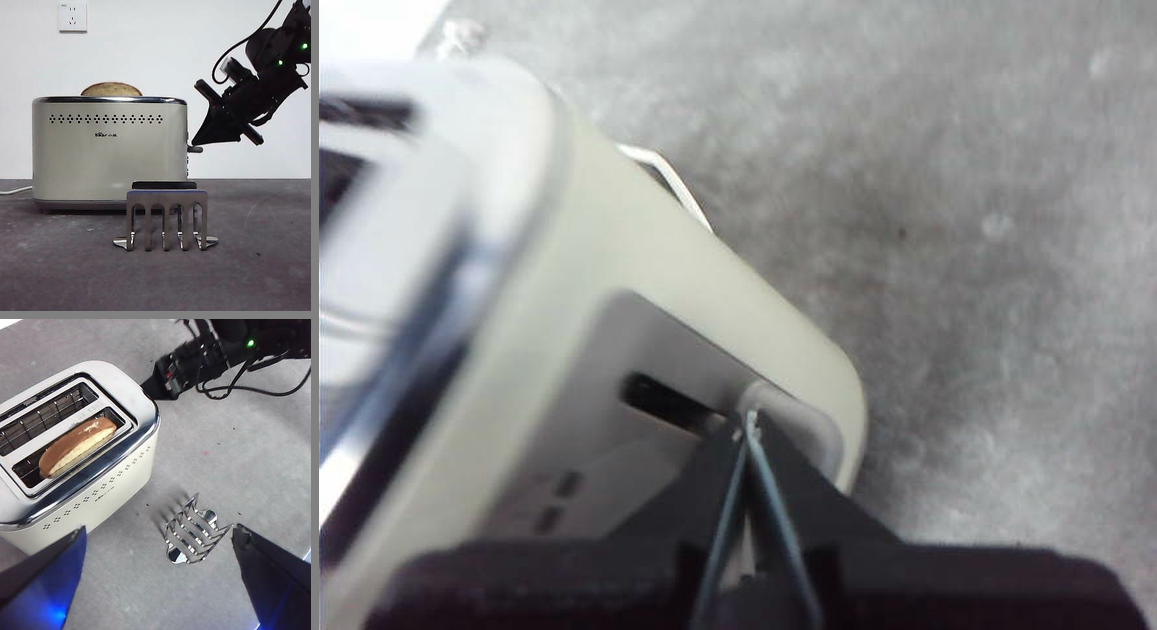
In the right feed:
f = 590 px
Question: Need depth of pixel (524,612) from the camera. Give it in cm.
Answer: Approximately 5.3 cm.

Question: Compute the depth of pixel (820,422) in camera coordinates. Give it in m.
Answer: Depth: 0.178 m.

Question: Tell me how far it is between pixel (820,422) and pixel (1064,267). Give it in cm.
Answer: roughly 11.9 cm

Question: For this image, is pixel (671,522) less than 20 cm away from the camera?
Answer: yes

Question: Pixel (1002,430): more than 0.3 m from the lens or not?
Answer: no

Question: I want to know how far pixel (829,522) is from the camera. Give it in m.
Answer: Looks like 0.085 m.

